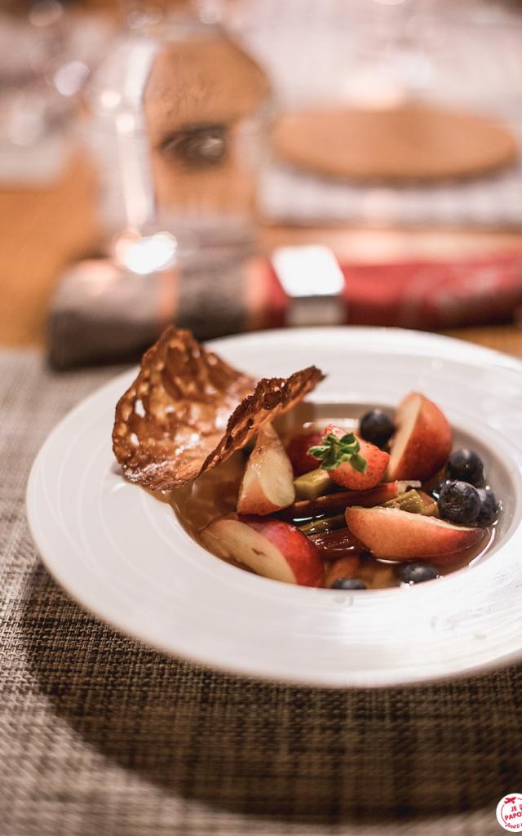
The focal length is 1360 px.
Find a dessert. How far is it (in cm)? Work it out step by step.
Position in the image: (303, 475)
Edge pixels: (116, 411), (490, 542)
Size in pixels = √((490 − 116)² + (542 − 411)²) = 396 px
Real size ≈ 17.7 cm
Depth = focal length × real size ÷ size in pixels = 1360 × 17.7 ÷ 396 = 60.8 cm
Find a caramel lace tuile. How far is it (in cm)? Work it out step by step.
Position in the image: (193, 411)
Edge pixels: (112, 443), (313, 366)
Size in pixels = √((313 − 112)² + (443 − 366)²) = 215 px
Real size ≈ 10.1 cm
Depth = focal length × real size ÷ size in pixels = 1360 × 10.1 ÷ 215 = 63.9 cm
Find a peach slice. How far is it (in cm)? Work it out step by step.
Position in the image: (409, 533)
Edge pixels: (347, 523), (479, 542)
Size in pixels = √((479 − 347)² + (542 − 523)²) = 133 px
Real size ≈ 5.7 cm
Depth = focal length × real size ÷ size in pixels = 1360 × 5.7 ÷ 133 = 58.3 cm
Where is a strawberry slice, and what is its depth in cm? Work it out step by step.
Position in the image: (350, 459)
Edge pixels: (321, 443), (382, 478)
Size in pixels = √((382 − 321)² + (478 − 443)²) = 70 px
Real size ≈ 3.0 cm
Depth = focal length × real size ÷ size in pixels = 1360 × 3.0 ÷ 70 = 58.3 cm
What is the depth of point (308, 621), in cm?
51.2
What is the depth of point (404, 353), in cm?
70.3
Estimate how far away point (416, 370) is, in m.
0.693
